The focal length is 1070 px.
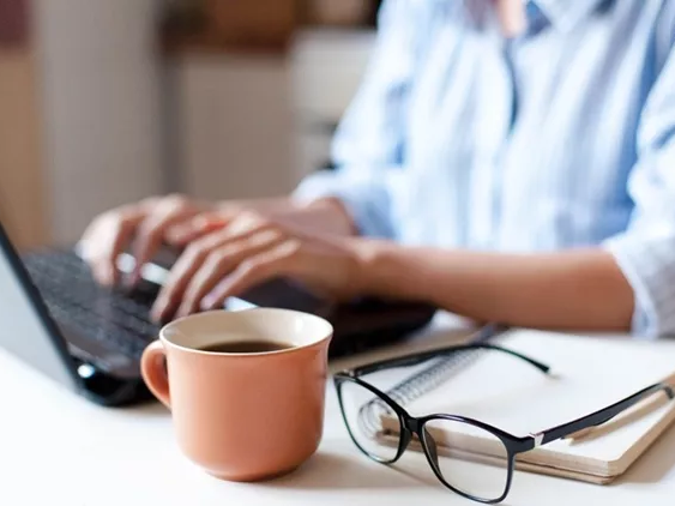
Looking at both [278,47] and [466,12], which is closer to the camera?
[466,12]

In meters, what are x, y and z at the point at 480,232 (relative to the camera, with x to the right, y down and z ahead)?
(0.15, -0.02, 1.14)

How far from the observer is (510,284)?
0.90 metres

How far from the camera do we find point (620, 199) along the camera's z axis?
1.05 metres

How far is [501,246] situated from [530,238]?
0.15 ft

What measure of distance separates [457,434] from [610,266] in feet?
1.13

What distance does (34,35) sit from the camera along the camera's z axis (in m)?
2.55

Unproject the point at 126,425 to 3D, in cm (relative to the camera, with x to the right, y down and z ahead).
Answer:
(-13, 11, 69)

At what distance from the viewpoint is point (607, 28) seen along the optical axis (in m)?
1.03

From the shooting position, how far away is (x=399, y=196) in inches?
48.2

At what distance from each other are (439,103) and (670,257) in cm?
38

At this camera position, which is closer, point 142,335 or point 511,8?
point 142,335

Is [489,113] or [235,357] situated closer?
[235,357]

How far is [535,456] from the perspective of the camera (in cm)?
60

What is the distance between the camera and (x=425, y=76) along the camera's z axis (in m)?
1.21

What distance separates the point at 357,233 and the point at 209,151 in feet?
6.11

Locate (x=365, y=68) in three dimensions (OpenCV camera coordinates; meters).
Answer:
(0.06, -0.43, 2.51)

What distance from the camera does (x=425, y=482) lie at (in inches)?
23.3

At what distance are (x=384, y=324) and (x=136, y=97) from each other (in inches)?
87.9

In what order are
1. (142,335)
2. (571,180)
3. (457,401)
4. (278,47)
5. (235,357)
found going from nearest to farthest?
(235,357)
(457,401)
(142,335)
(571,180)
(278,47)

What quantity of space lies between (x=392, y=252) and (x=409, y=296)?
4 centimetres

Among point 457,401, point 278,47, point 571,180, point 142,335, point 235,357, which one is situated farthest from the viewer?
point 278,47

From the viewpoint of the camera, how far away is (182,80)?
2992 mm
